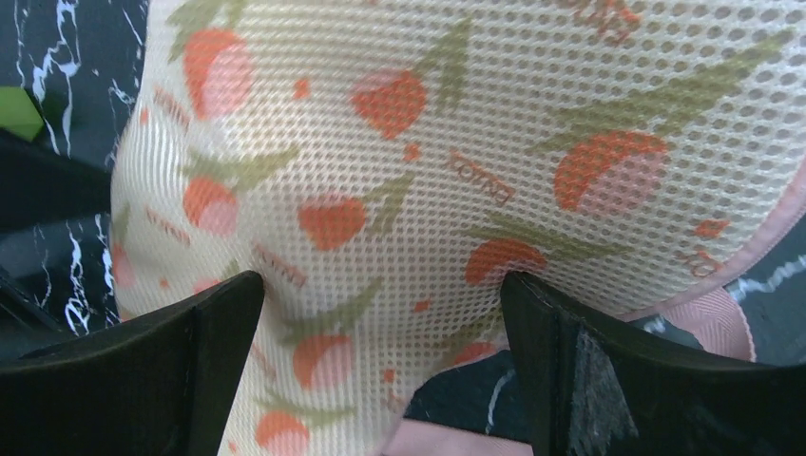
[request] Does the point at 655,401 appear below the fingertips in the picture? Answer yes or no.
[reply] Yes.
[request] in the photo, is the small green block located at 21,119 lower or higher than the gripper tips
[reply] Higher.
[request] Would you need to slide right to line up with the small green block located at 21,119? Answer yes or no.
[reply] No.
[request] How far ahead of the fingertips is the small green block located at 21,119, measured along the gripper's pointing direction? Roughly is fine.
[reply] Roughly 13 centimetres.
